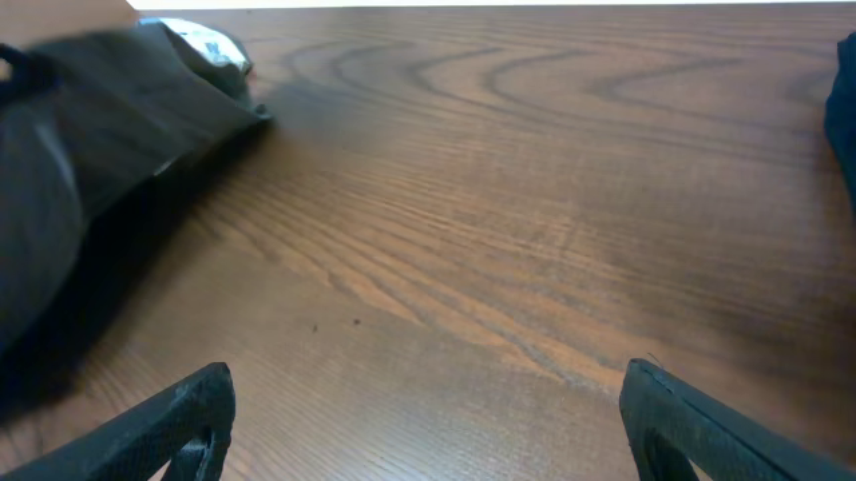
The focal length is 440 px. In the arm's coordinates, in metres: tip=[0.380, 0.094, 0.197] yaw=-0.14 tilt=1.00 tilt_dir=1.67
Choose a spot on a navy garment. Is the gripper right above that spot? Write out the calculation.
Navy garment: at (839, 124)
Where the gripper would land: (542, 457)
Gap right in the picture ≈ 0.211 m
Gap up in the picture ≈ 0.183 m
Picture right, in the arm's axes = (cos(yaw), sin(yaw)) = (cos(-0.14), sin(-0.14)) = (0.990, -0.140)
Picture up, in the arm's axes = (-sin(yaw), cos(yaw)) = (0.140, 0.990)
Move = gap right × picture right + gap up × picture up = 0.211 × (0.990, -0.140) + 0.183 × (0.140, 0.990) = (0.235, 0.152) m
New position = tip + move = (0.380, 0.094) + (0.235, 0.152) = (0.615, 0.246) m
Length of the move = √(0.235² + 0.152²) = 0.280 m
Lined up (within 0.02 m)? 0.280 ≥ 0.02, so no
